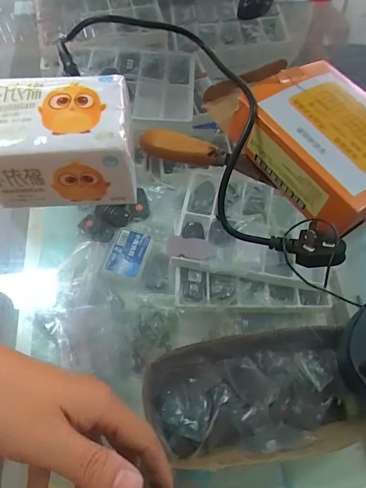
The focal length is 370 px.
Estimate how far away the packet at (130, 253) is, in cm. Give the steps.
Edge pixels: (136, 231), (119, 276)
Actual size: about 8.0 cm
Size in pixels = sqrt((136 - 119)^2 + (276 - 231)^2) = 48 px
Distance from the camera = focal length * actual size / size in pixels = 370 * 8.0 / 48 = 61.7 cm
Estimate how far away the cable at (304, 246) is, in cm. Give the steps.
Edge pixels: (91, 17), (342, 262)
Actual size: about 31.6 cm
Size in pixels = sqrt((342 - 91)^2 + (262 - 17)^2) = 351 px
Distance from the camera = focal length * actual size / size in pixels = 370 * 31.6 / 351 = 33.3 cm
